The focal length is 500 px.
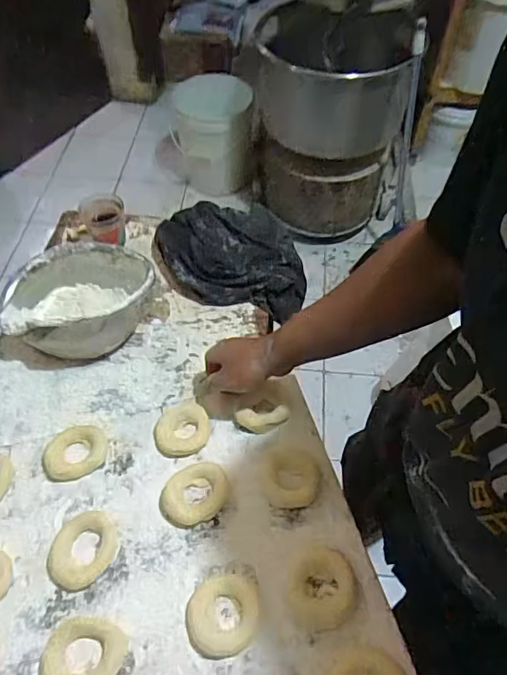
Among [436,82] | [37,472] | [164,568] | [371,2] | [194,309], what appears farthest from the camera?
[436,82]

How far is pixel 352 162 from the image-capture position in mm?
1807

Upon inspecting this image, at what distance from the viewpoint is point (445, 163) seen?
2.439 metres

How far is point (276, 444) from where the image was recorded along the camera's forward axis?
0.613 m

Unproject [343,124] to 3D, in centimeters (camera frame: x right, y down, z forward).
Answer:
(29.9, -70.6, 165.4)

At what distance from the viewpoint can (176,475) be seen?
59.4 centimetres

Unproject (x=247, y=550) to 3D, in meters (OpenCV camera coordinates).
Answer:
(-0.006, 0.229, 0.535)

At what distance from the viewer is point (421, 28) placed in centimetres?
145.7

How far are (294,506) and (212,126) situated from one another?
6.141 feet

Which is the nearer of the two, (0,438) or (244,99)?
(0,438)

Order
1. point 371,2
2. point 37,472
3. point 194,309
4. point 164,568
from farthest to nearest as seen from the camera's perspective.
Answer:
point 371,2
point 194,309
point 37,472
point 164,568

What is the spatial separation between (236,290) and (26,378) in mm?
335

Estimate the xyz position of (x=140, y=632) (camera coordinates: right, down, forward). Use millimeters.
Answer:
(-113, 294, 496)

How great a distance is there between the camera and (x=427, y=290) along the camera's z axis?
486 millimetres

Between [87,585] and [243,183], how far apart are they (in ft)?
6.534

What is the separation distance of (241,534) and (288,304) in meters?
0.371

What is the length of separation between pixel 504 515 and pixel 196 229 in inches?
25.61

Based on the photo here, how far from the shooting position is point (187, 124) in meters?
2.075

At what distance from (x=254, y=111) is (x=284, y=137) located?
1.311 ft

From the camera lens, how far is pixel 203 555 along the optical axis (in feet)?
1.763

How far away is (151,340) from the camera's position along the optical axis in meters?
0.755

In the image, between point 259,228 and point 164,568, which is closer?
point 164,568

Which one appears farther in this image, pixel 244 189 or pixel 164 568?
pixel 244 189
